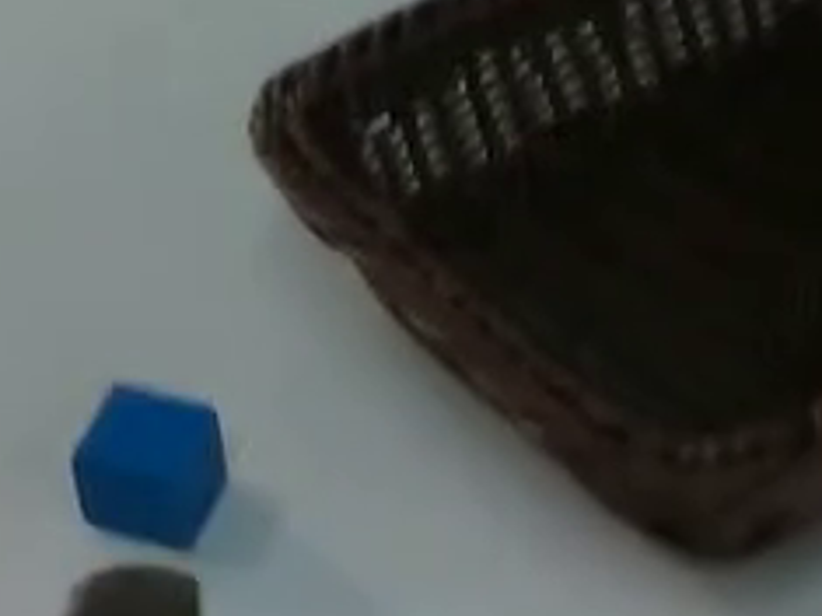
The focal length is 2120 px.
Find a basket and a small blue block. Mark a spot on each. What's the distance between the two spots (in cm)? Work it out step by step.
Basket: at (505, 183), depth: about 61.8 cm
Small blue block: at (148, 467), depth: about 52.7 cm
Gap across the image: about 12.2 cm
Depth gap = 61.8 - 52.7 = 9.1 cm
Straight-line distance = sqrt(gap across the image^2 + depth gap^2) = sqrt(12.2^2 + 9.1^2) = 15.2 cm
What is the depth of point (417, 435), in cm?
56.8
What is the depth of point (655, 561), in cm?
53.1
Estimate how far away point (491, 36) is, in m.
0.609
